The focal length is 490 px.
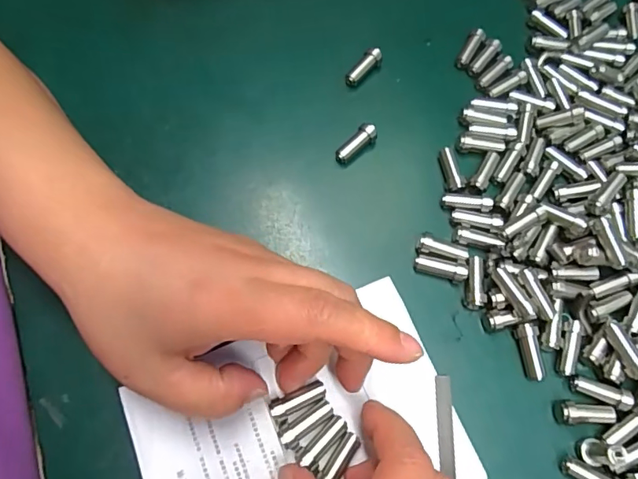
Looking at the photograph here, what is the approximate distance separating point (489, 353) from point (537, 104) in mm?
150

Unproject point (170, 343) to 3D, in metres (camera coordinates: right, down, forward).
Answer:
(-0.055, 0.039, 0.189)

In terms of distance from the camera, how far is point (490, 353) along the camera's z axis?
0.25m

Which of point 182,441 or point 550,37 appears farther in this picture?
point 550,37

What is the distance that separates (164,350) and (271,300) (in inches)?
1.80

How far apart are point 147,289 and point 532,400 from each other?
7.36 inches

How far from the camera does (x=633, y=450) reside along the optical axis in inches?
8.88

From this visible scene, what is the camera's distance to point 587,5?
31.4 centimetres

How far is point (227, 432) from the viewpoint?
0.761ft

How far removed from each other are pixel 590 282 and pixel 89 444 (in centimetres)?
25.5

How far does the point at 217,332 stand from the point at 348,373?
2.51 inches

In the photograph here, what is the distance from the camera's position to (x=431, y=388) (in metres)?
0.24

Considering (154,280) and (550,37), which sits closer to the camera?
(154,280)

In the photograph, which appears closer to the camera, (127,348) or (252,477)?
(127,348)

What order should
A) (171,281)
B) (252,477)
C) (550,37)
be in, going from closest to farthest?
(171,281) → (252,477) → (550,37)

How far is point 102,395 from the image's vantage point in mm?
237

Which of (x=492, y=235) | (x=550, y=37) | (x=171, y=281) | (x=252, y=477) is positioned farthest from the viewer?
(x=550, y=37)

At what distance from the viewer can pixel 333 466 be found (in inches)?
8.73

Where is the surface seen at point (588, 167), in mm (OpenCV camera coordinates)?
(155, -41, 274)

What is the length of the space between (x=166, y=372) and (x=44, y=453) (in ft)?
0.27

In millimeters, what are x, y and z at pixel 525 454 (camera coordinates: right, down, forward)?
(98, 102, 232)

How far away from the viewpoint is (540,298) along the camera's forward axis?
23.9cm

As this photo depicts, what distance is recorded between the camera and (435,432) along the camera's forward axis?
23.1cm
